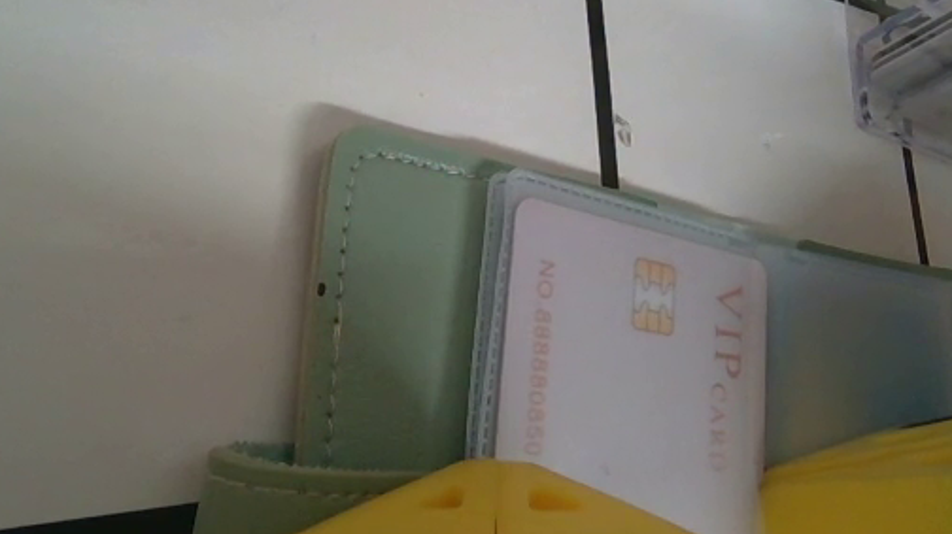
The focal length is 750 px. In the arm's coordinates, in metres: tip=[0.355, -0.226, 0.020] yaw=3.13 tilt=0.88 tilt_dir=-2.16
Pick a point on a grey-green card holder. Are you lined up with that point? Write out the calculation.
Grey-green card holder: pixel (397, 317)
Where the gripper would land if lowered straight down: (446, 489)
Offset right in the image: about -0.010 m
Offset up in the image: about 0.023 m
Image right, in the arm's axes = (cos(yaw), sin(yaw)) = (cos(3.13), sin(3.13)) = (-1.000, 0.012)
Image up, in the arm's axes = (-sin(yaw), cos(yaw)) = (-0.012, -1.000)
Move = offset right * image right + offset up * image up = -0.010 * (-1.000, 0.012) + 0.023 * (-0.012, -1.000) = (0.010, -0.023) m
Target = tip + move = (0.355, -0.226) + (0.010, -0.023) = (0.365, -0.249) m
Length of the move = sqrt(0.010^2 + (-0.023)^2) = 0.025 m
Lined up (within 0.02 m)? 0.025 >= 0.02, so no
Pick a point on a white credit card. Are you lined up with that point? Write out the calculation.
White credit card: pixel (641, 357)
Where the gripper would land if lowered straight down: (446, 489)
Offset right in the image: about 0.027 m
Offset up in the image: about 0.018 m
Image right, in the arm's axes = (cos(yaw), sin(yaw)) = (cos(3.13), sin(3.13)) = (-1.000, 0.012)
Image up, in the arm's axes = (-sin(yaw), cos(yaw)) = (-0.012, -1.000)
Move = offset right * image right + offset up * image up = 0.027 * (-1.000, 0.012) + 0.018 * (-0.012, -1.000) = (-0.027, -0.018) m
Target = tip + move = (0.355, -0.226) + (-0.027, -0.018) = (0.328, -0.244) m
Length of the move = sqrt((-0.027)^2 + (-0.018)^2) = 0.032 m
Lined up (within 0.02 m)? 0.032 >= 0.02, so no
